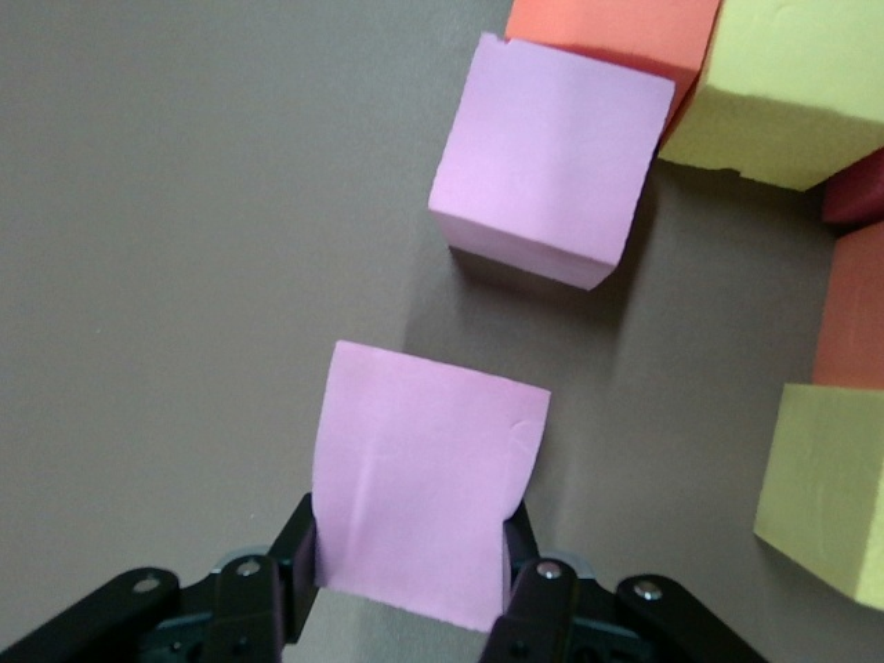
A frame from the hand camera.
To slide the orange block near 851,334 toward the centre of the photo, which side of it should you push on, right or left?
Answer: right
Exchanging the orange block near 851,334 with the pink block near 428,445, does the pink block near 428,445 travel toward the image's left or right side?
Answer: right
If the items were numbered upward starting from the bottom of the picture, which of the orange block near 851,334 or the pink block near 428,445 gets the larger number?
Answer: the orange block
